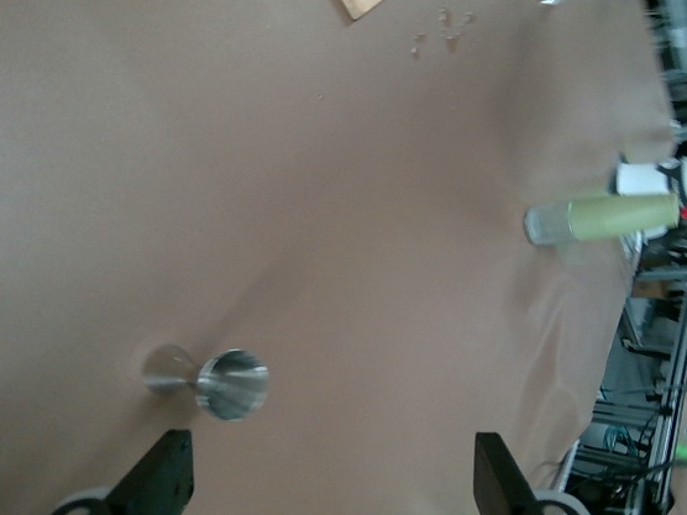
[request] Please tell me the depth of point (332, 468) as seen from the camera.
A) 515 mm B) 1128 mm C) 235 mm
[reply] A
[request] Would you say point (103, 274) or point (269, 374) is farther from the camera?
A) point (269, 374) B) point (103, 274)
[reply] A
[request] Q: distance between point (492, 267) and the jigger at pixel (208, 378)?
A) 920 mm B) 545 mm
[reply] B
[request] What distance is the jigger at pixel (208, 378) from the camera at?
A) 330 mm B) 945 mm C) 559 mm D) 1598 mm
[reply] A
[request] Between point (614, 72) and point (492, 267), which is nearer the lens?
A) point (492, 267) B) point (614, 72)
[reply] A
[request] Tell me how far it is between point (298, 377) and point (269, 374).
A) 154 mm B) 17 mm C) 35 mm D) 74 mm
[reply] C
